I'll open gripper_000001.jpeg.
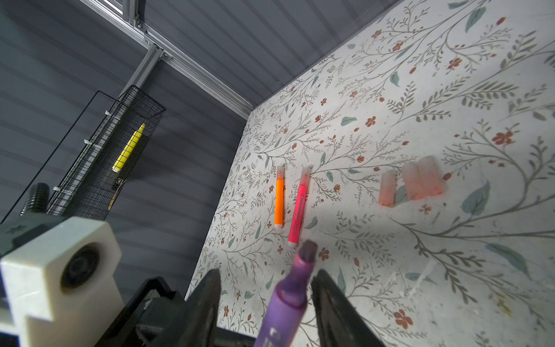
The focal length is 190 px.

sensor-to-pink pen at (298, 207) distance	33.4 centimeters.
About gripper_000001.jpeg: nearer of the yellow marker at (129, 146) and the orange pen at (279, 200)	The orange pen.
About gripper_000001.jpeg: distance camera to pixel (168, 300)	13.4 centimeters.
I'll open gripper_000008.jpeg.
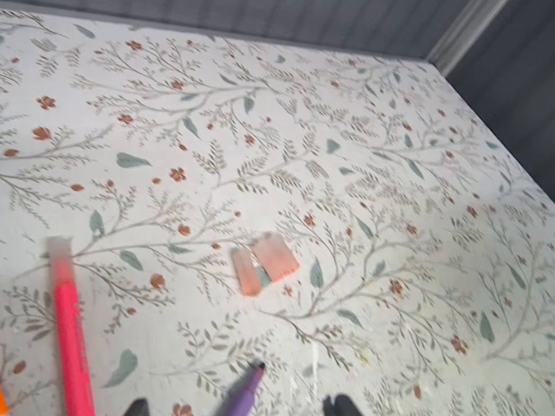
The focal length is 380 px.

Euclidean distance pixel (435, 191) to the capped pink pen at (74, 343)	46.3 centimeters.
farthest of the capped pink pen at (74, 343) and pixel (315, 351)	Pixel (315, 351).
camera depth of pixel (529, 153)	73.9 centimeters.
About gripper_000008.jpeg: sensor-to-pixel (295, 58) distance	59.4 centimeters.
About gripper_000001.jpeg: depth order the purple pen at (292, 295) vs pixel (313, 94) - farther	Pixel (313, 94).
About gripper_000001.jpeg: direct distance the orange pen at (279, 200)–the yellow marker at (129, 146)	36.4 centimeters.
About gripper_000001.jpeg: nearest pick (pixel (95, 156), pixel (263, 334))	Pixel (263, 334).
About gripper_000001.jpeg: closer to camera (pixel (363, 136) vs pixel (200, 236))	Pixel (363, 136).
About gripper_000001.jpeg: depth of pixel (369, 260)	22.4 centimeters.
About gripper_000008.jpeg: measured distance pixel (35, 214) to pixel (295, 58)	43.9 centimeters.
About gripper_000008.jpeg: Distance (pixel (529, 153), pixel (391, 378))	58.0 centimeters.
